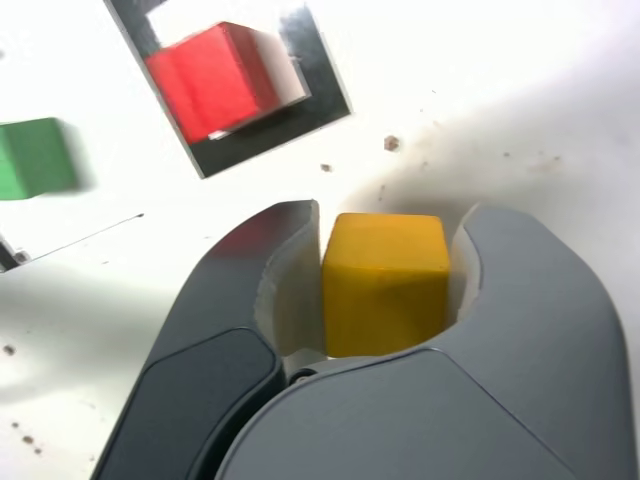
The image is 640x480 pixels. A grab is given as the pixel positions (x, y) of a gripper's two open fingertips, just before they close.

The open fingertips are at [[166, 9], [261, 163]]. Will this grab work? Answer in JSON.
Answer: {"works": true}

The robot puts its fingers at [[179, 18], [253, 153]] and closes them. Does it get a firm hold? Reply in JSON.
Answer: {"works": true}

